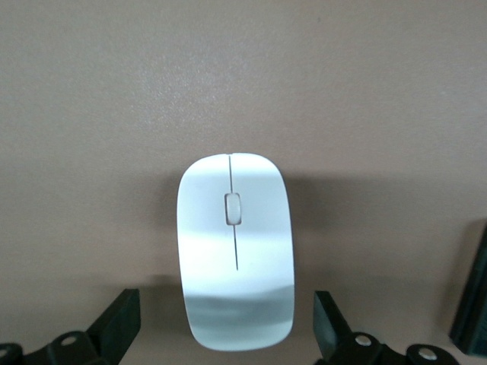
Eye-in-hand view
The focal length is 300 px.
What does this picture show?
A white computer mouse lies on a plain greyish-beige surface, with black gripper fingers reaching in from the bottom of the view.
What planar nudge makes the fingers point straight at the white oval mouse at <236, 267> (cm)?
Jog 0.5 centimetres right and 2.1 centimetres up.
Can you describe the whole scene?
A white computer mouse with a scroll wheel sits on a plain, greyish-beige surface. Two black gripper fingers with silver-coloured fasteners come in at the bottom, one on each side of the mouse. Part of a dark object shows at the right edge, and soft shadows fall across the surface.
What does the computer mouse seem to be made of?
It seems to be made of smooth, glossy plastic.
